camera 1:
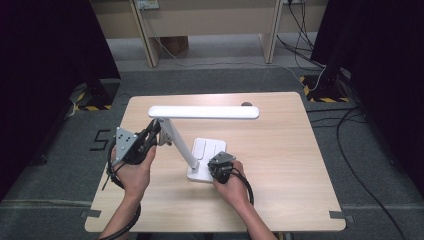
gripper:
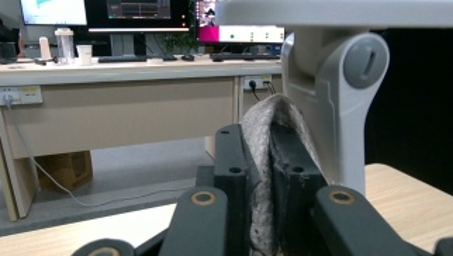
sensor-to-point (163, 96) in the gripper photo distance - 1.63 meters
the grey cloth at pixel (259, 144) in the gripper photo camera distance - 0.10 meters
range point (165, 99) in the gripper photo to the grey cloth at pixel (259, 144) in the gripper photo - 1.58 meters
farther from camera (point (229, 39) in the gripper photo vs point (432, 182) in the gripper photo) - Point (229, 39) in the gripper photo
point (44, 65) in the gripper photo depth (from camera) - 1.51 meters
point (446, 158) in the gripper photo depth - 1.20 meters
